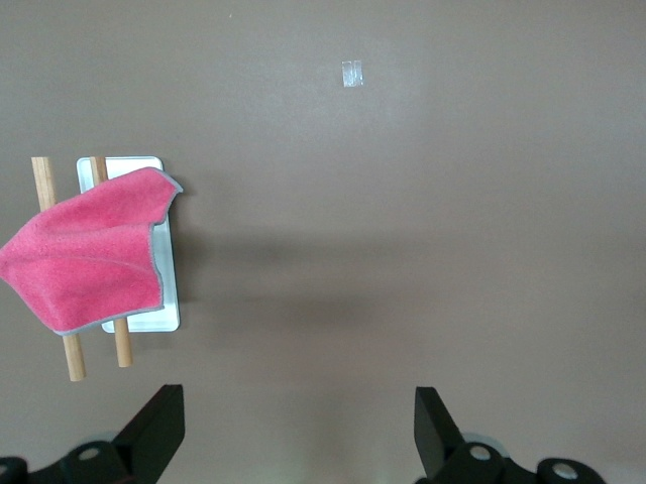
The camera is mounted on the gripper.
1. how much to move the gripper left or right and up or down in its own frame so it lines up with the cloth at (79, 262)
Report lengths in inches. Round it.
9 inches to the left, 1 inch up
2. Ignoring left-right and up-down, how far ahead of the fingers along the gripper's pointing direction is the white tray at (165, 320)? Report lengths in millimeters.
Around 378 millimeters
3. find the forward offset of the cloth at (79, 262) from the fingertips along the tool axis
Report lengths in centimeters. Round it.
Around 23 centimeters
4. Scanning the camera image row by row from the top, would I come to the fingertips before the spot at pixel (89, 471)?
Yes
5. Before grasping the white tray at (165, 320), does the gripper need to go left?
Yes
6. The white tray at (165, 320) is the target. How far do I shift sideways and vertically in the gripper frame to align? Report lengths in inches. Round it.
9 inches to the left, 3 inches down
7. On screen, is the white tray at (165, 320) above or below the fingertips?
Above
